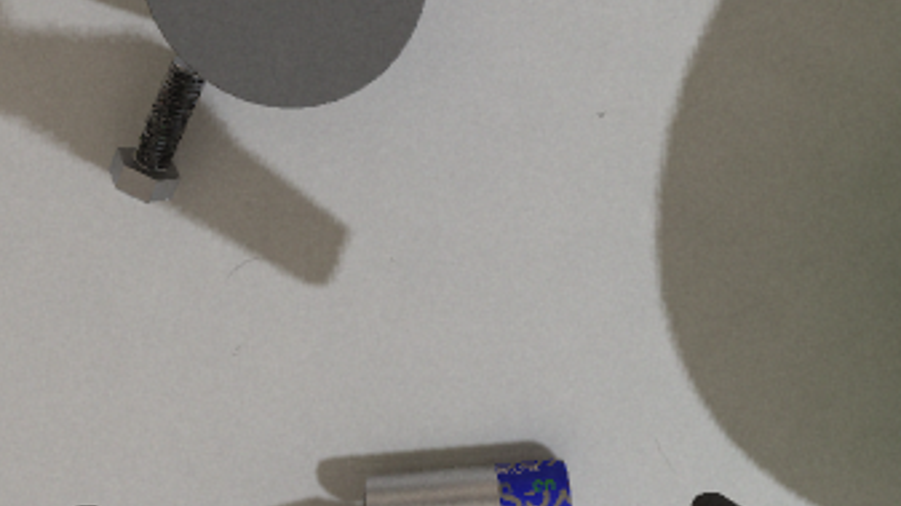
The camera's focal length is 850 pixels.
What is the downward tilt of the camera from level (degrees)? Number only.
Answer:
65
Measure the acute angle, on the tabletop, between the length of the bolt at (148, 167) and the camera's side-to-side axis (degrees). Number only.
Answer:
61
